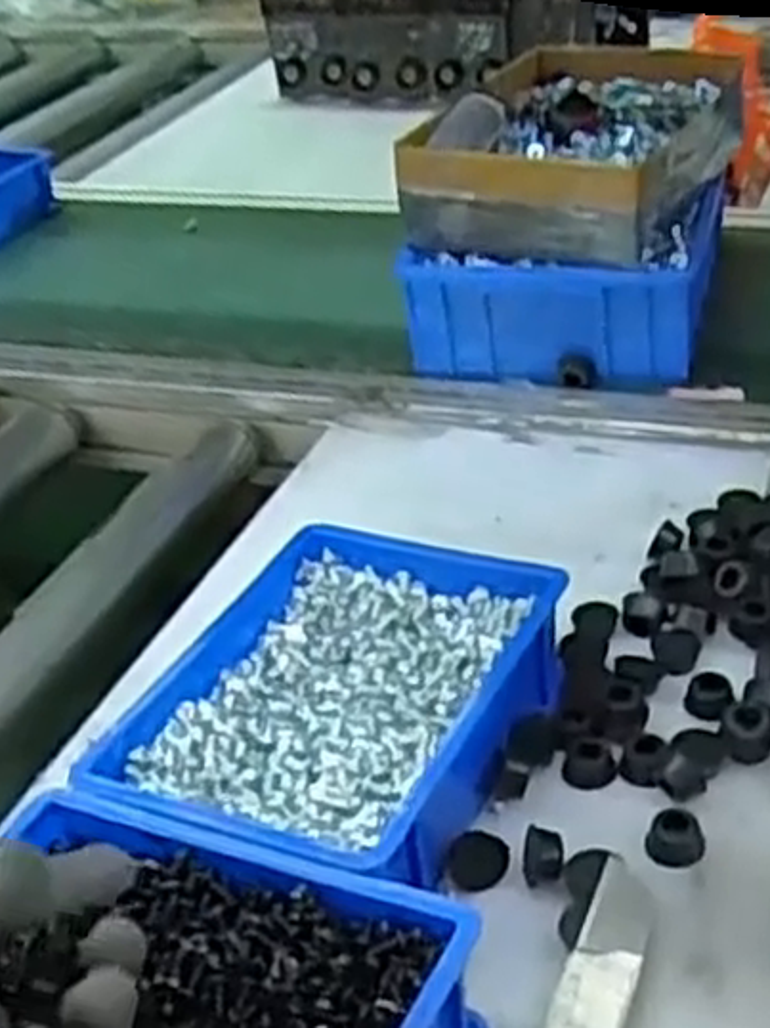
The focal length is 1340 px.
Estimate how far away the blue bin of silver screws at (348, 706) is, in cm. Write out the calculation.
Opposite edges: (70, 779), (566, 577)
Actual span ≈ 24.1 cm
Span in pixels = sqrt((566 - 70)^2 + (779 - 577)^2) = 536 px
Depth = focal length * actual span / span in pixels = 1340 * 24.1 / 536 = 60.3 cm
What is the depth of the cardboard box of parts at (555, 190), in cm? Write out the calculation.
Opposite edges: (395, 146), (731, 159)
Actual span ≈ 23.4 cm
Span in pixels = sqrt((731 - 395)^2 + (159 - 146)^2) = 336 px
Depth = focal length * actual span / span in pixels = 1340 * 23.4 / 336 = 93.3 cm
